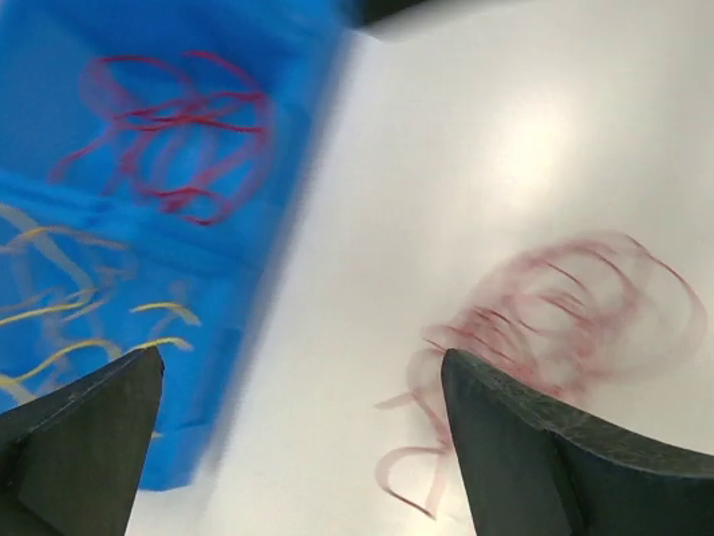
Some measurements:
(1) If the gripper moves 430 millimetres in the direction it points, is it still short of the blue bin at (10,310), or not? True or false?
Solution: false
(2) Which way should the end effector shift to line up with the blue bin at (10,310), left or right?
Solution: left
